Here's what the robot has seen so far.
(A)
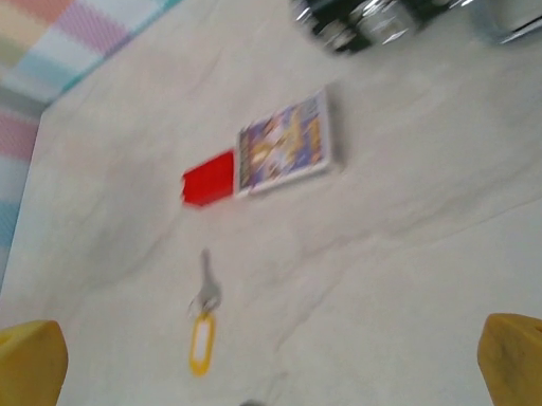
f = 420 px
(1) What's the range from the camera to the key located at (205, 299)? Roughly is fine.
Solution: Approx. 35 centimeters
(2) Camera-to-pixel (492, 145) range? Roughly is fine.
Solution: Approx. 22 centimeters
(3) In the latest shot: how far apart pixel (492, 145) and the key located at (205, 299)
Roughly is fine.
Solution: Approx. 24 centimeters
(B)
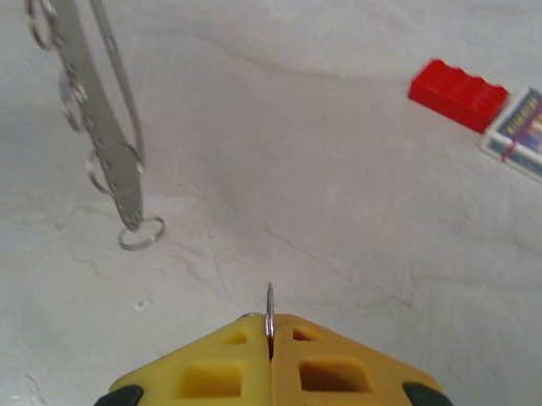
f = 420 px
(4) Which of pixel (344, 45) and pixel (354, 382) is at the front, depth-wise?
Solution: Pixel (354, 382)
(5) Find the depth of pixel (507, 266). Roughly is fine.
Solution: Approx. 25 centimeters
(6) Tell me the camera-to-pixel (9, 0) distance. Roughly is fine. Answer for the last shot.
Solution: Approx. 45 centimeters
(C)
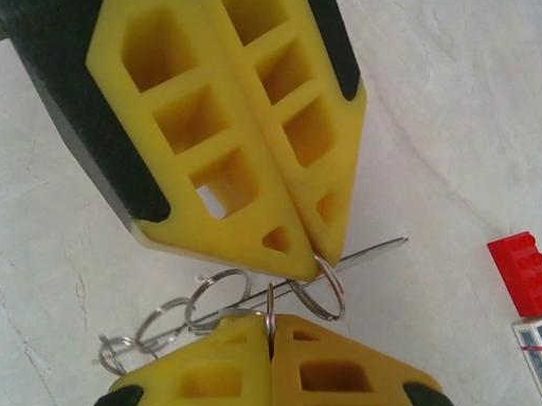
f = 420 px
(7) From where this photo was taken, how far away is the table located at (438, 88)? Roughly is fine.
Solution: Approx. 41 centimeters
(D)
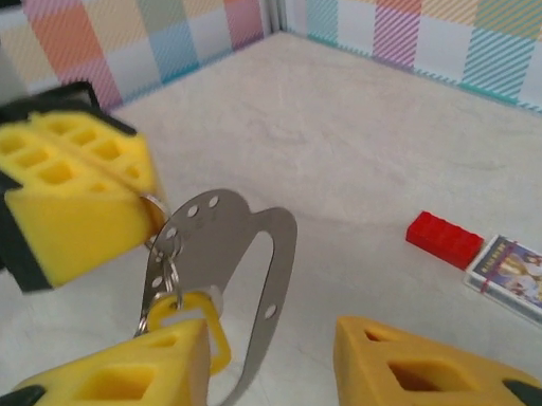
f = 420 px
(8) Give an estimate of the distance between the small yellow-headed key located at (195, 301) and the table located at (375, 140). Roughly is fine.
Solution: Approx. 47 centimeters
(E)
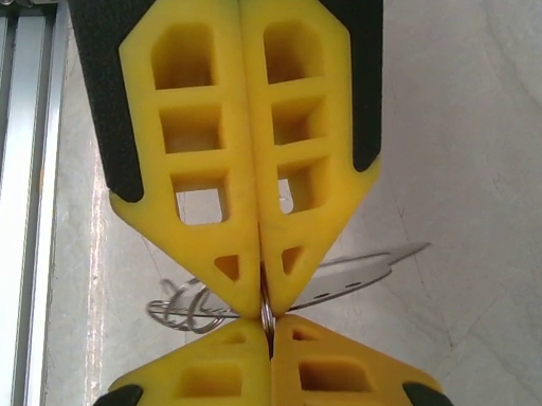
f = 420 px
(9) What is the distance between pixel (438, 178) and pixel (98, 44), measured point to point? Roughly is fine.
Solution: Approx. 30 centimeters
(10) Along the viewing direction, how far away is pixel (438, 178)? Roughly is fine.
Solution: Approx. 32 centimeters
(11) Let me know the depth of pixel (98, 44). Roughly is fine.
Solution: Approx. 6 centimeters
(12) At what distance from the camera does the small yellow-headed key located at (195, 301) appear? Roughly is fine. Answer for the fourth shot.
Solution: Approx. 13 centimeters
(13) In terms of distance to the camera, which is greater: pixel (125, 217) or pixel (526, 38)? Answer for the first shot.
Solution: Pixel (125, 217)
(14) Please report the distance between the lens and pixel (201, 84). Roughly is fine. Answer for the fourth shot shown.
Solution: Approx. 73 centimeters
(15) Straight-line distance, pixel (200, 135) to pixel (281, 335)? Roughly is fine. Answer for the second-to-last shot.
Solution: Approx. 35 centimeters
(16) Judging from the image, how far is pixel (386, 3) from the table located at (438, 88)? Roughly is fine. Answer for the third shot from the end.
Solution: Approx. 11 centimeters
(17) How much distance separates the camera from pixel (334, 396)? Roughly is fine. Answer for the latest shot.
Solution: Approx. 6 centimeters
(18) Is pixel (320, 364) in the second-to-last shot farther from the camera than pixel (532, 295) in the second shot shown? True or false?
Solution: True
